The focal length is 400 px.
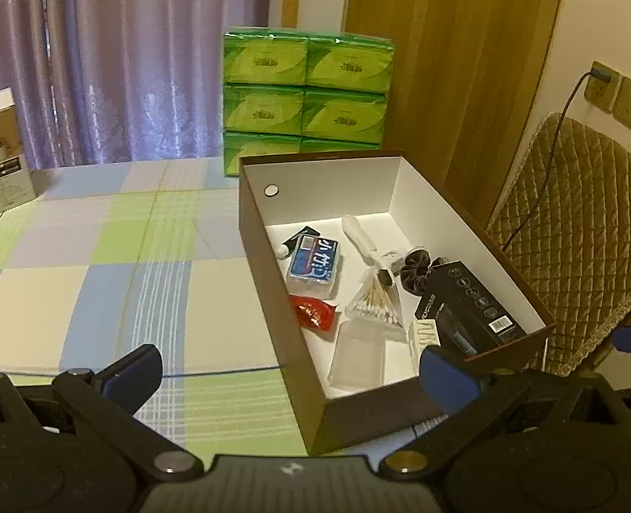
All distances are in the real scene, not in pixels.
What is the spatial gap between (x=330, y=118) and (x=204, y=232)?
0.877 feet

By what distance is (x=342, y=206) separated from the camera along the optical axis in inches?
23.39

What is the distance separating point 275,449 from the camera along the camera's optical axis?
1.107 feet

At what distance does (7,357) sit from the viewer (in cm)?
34.8

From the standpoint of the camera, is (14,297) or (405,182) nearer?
(14,297)

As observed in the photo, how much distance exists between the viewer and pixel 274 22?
3.711 feet

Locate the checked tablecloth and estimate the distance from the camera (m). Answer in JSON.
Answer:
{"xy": [82, 285], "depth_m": 0.449}

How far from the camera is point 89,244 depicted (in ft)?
1.66

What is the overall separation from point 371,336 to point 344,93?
37.5 cm

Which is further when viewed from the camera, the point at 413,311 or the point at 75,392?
the point at 413,311

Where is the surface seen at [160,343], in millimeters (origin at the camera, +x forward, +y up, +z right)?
(408, -96, -171)

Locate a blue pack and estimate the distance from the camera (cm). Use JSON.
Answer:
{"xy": [313, 260], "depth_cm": 49.0}

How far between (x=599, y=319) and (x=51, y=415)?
31.24 inches

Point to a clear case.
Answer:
[355, 356]

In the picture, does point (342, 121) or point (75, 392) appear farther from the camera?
point (342, 121)

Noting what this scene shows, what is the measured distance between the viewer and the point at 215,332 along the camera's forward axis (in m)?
0.43

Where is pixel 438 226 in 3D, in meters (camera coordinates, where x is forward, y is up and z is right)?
(0.508, 0.039, 0.162)

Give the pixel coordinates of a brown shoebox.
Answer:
[281,305]

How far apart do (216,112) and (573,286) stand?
1.33 metres

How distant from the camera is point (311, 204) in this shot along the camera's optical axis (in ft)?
1.88

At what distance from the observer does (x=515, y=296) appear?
38.1 centimetres

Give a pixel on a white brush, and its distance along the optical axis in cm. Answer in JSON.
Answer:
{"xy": [361, 237], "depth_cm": 54.5}

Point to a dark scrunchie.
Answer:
(422, 266)
